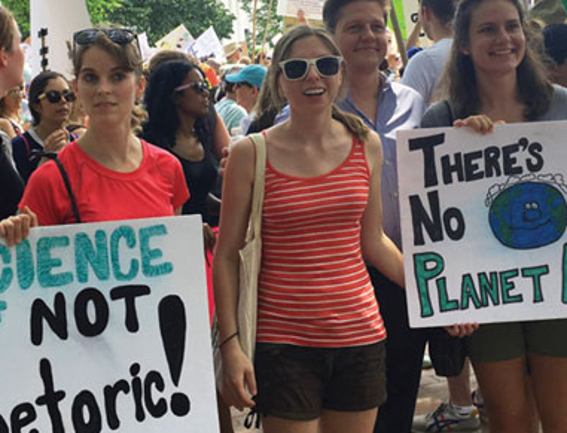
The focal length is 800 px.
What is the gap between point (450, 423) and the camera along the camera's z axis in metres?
4.60

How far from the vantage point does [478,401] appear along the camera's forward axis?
16.2 feet

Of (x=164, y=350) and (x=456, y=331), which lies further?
(x=456, y=331)

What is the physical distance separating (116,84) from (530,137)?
1.52 metres

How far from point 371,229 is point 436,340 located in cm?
58

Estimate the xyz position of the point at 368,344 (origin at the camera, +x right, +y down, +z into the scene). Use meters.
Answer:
(0.27, 0.41, 2.58)

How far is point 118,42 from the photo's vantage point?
2601 millimetres

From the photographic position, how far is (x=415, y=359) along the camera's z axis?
320 centimetres

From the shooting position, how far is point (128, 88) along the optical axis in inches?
103

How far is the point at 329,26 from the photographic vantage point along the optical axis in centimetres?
325

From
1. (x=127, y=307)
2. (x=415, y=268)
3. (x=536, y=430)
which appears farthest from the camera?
(x=536, y=430)

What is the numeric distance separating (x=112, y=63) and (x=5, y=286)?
79cm

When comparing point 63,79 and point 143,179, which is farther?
point 63,79

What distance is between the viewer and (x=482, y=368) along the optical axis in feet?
9.75

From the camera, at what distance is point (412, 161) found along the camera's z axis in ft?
9.63

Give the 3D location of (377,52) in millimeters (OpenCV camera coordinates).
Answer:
(376, -657, 3189)

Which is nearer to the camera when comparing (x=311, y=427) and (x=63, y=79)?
(x=311, y=427)

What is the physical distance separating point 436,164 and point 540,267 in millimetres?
546

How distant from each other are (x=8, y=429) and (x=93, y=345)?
1.09ft

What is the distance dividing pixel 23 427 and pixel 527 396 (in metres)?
1.91

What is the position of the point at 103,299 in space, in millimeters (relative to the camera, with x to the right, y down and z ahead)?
(-552, 255, 2433)

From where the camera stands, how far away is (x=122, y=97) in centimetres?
259

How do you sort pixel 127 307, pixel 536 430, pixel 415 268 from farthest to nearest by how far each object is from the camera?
pixel 536 430
pixel 415 268
pixel 127 307
